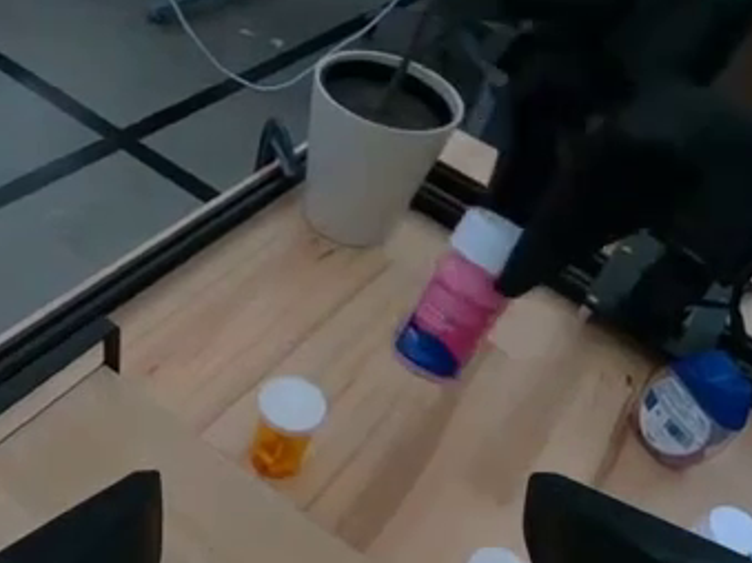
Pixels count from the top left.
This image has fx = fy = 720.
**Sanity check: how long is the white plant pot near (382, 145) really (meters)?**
~0.173 meters

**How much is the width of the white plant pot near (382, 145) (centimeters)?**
~11.9 centimeters

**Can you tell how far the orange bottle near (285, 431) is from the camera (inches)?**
~18.5 inches

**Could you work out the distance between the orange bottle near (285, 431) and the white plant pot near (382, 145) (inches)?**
~11.0 inches

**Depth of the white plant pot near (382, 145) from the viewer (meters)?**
~0.603 meters

